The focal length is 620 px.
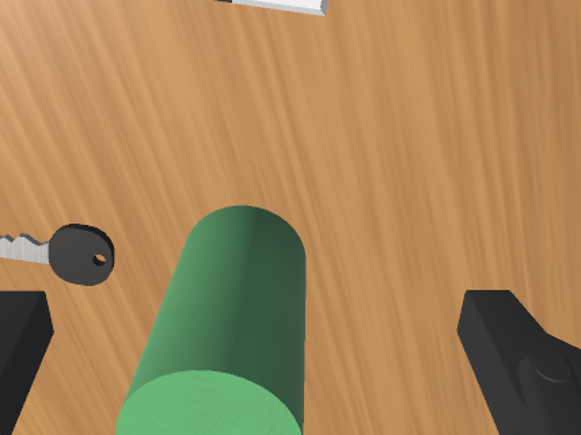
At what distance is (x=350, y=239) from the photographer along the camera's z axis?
0.18 metres

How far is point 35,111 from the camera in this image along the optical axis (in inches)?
6.58

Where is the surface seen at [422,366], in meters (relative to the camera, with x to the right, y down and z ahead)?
(0.042, 0.048, 0.200)

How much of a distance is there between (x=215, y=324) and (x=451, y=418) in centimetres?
11.7

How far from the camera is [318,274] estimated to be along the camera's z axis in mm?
187

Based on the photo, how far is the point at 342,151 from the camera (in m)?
0.17

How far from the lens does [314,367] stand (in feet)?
0.66

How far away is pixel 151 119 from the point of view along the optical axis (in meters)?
0.17

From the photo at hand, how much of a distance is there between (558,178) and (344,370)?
8.7 cm

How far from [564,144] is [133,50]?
11.5 cm

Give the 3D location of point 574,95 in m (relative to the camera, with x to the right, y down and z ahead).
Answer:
(0.072, -0.031, 0.161)

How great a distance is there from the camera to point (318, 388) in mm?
206

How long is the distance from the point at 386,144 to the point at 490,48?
0.114 ft

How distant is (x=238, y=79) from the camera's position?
0.530ft
